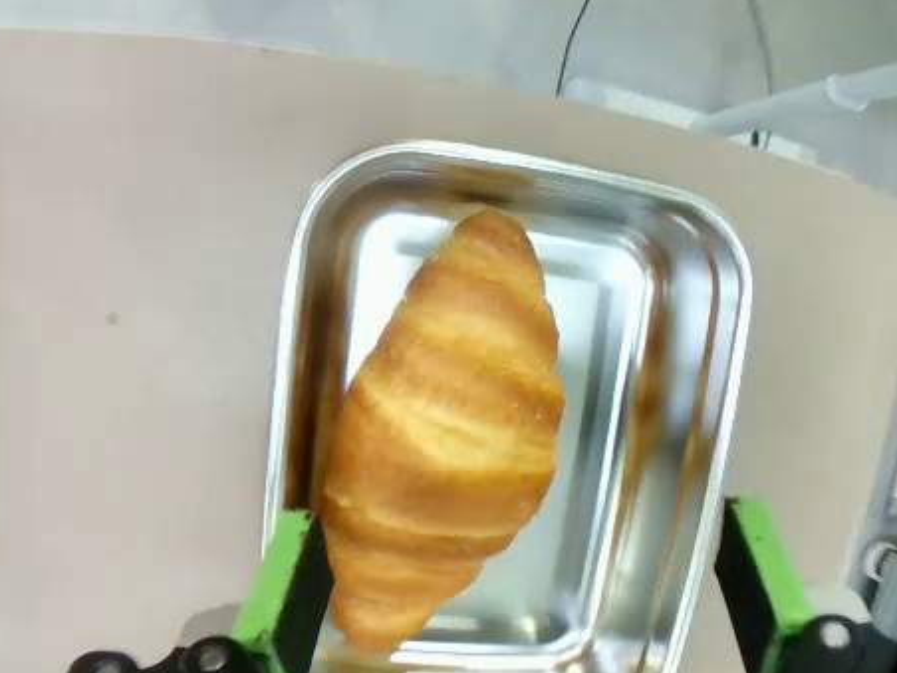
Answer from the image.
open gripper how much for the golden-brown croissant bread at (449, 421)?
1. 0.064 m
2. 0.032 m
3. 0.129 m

1

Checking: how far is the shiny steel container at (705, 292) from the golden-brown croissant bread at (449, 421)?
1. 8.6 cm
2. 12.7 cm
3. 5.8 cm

1

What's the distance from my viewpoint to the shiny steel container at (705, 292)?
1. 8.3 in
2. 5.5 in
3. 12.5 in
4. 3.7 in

1

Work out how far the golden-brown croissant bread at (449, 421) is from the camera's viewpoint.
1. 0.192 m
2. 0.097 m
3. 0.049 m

1

